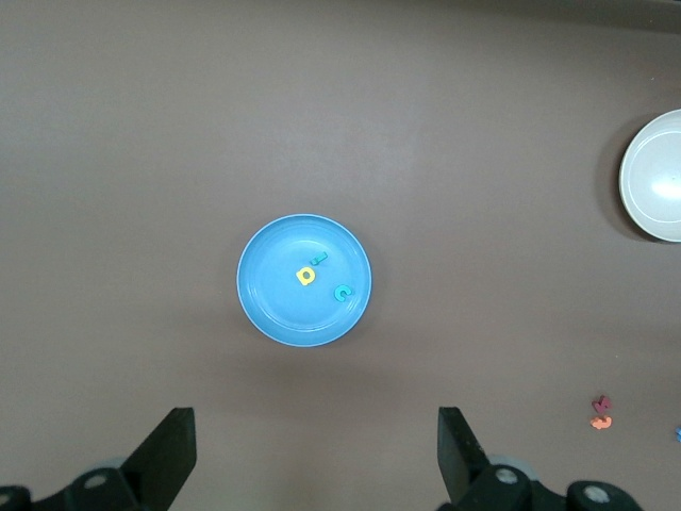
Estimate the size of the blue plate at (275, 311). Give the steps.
Physical size: about 19.9 cm
Edges: (256, 232), (351, 327)
Size in the image = sqrt((351 - 256)^2 + (327 - 232)^2) = 134 px
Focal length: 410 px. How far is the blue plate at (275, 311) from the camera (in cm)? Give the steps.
Depth = focal length * physical size / size in the image = 410 * 19.9 / 134 = 60.9 cm
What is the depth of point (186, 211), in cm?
61.7
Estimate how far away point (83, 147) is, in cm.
60.3
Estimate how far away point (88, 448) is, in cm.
64.6
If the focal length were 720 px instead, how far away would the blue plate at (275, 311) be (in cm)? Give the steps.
Depth = focal length * physical size / size in the image = 720 * 19.9 / 134 = 106.9 cm
